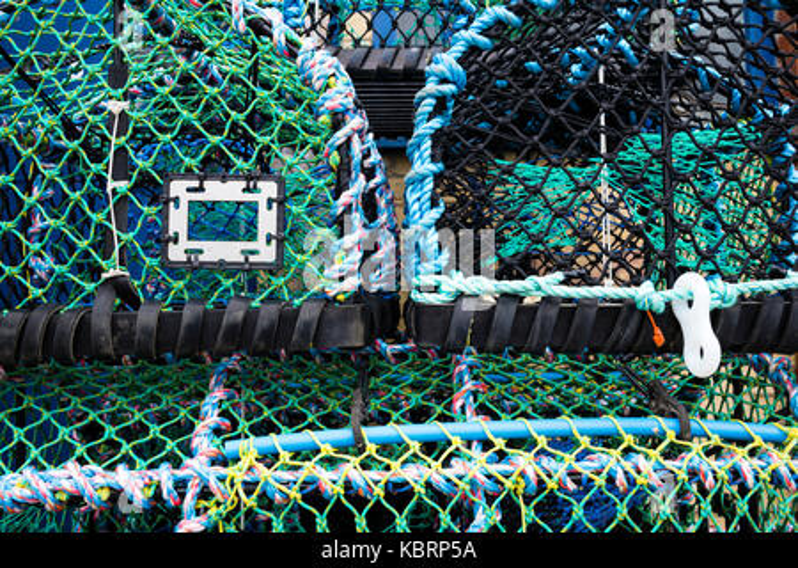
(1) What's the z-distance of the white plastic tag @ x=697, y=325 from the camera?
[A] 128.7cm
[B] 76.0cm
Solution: B
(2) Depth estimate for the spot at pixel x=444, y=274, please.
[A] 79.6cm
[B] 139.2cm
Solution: A
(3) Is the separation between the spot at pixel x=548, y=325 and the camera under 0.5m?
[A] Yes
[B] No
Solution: B
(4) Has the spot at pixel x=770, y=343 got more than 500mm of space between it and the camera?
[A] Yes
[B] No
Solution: A
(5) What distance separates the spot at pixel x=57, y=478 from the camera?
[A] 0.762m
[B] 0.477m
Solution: A
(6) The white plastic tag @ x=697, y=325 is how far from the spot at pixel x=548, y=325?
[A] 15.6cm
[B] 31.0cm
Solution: A
